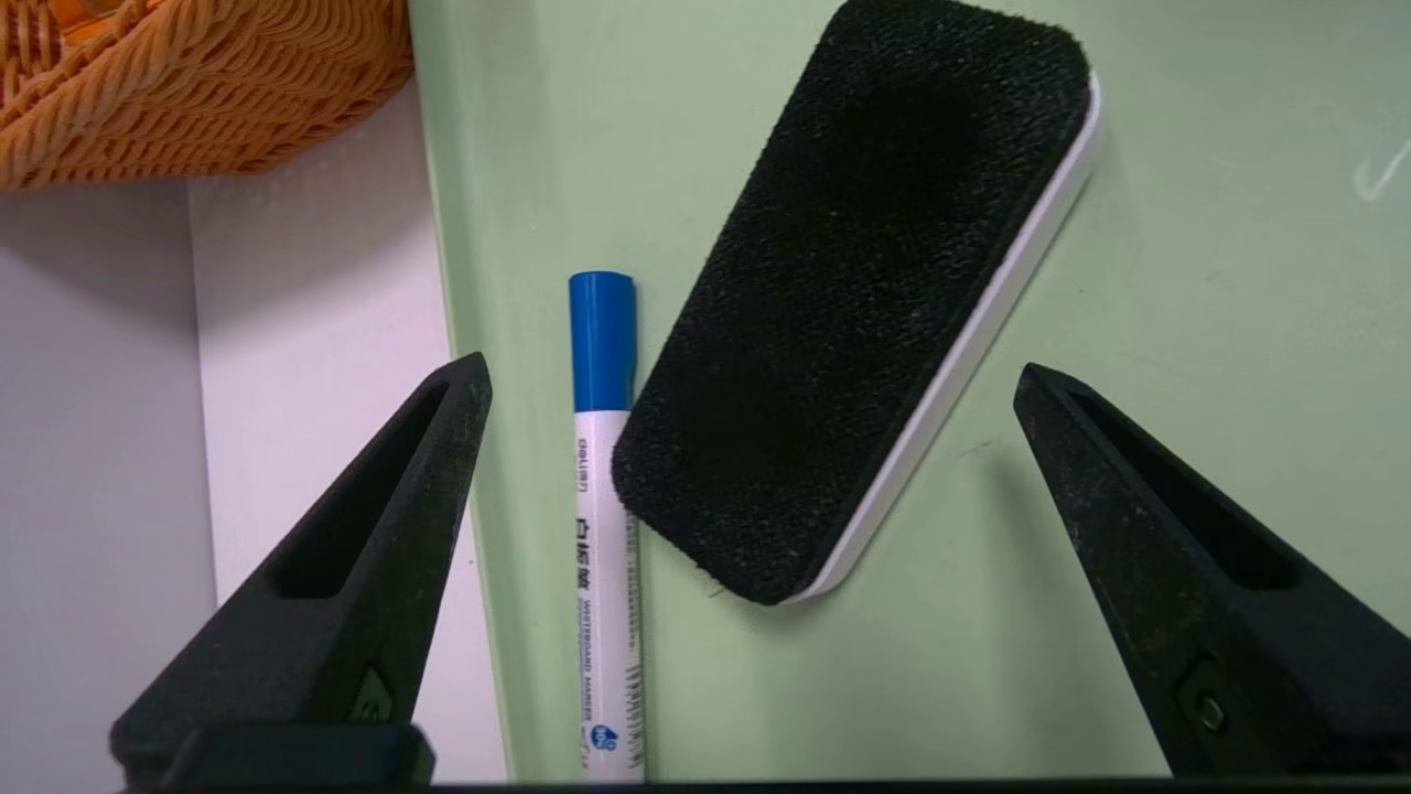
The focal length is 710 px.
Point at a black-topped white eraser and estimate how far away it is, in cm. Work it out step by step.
Position in the image: (849, 286)
Edges: (726, 223), (985, 356)
Size in the image = sqrt((985 - 726)**2 + (356 - 223)**2) = 291 px
True size ~ 6.1 cm
Depth = focal length * true size / size in the image = 710 * 6.1 / 291 = 14.9 cm
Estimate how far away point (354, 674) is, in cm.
7.2
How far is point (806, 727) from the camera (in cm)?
17.0
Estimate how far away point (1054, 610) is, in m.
0.147
